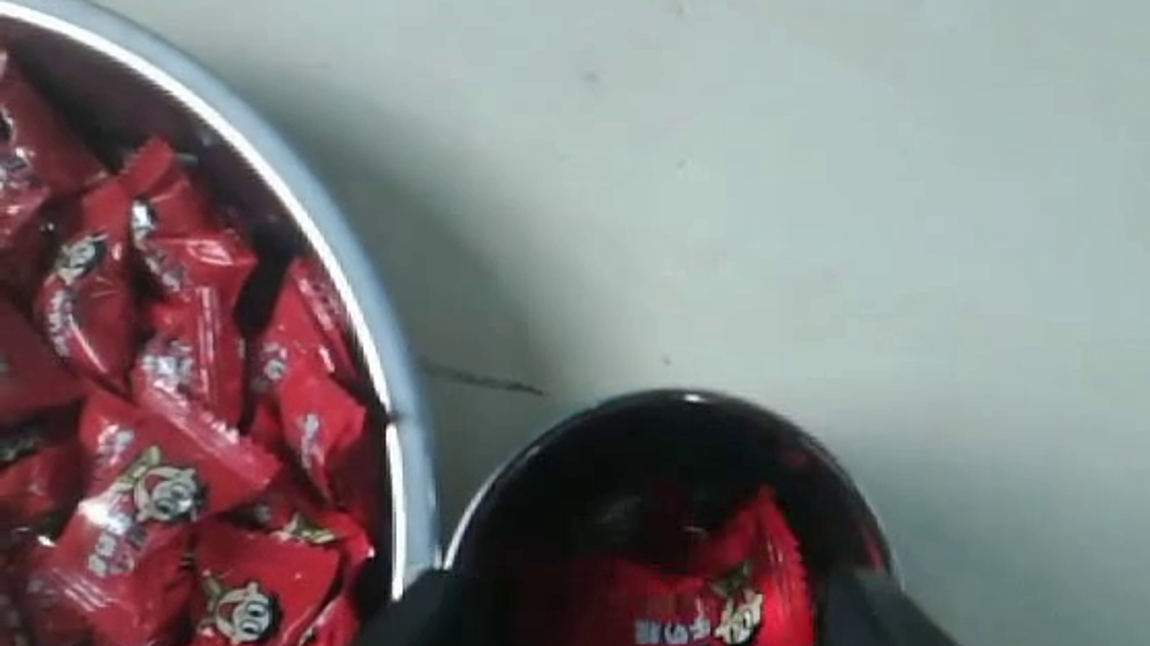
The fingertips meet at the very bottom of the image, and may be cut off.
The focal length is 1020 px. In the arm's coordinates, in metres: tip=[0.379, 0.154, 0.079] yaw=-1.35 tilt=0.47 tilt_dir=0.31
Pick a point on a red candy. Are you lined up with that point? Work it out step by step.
Red candy: pixel (34, 380)
Spot straight below the gripper: (660, 591)
Offset right in the picture ≈ -0.125 m
Offset up in the picture ≈ 0.035 m
Picture right, in the arm's axes = (cos(yaw), sin(yaw)) = (cos(-1.35), sin(-1.35)) = (0.219, -0.976)
Picture up, in the arm's axes = (-sin(yaw), cos(yaw)) = (0.976, 0.219)
Move = offset right * picture right + offset up * picture up = -0.125 * (0.219, -0.976) + 0.035 * (0.976, 0.219) = (0.007, 0.130) m
Target = tip + move = (0.379, 0.154) + (0.007, 0.130) = (0.386, 0.284) m
Length of the move = sqrt(0.007^2 + 0.130^2) = 0.130 m
Lined up (within 0.02 m)? 0.130 >= 0.02, so no
